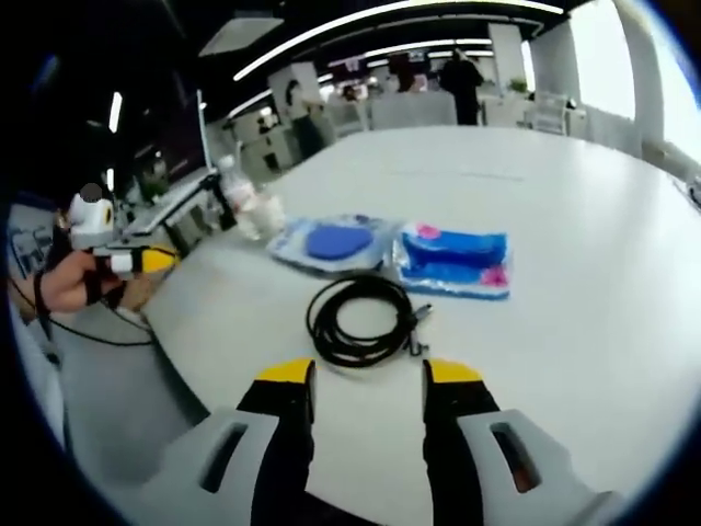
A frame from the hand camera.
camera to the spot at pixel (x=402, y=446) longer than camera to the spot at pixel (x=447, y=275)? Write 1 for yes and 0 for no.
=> 0
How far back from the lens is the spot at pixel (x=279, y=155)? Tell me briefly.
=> It's about 3865 mm away.
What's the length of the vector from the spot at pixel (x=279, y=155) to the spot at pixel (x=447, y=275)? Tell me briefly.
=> Just about 4410 mm.
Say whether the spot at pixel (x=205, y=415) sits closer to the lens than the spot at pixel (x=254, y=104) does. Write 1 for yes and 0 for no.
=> 1
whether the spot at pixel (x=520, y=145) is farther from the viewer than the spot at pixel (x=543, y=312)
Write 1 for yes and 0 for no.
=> 1
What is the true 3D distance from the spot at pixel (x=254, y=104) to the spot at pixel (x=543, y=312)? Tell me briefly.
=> Best guess: 5190 mm.
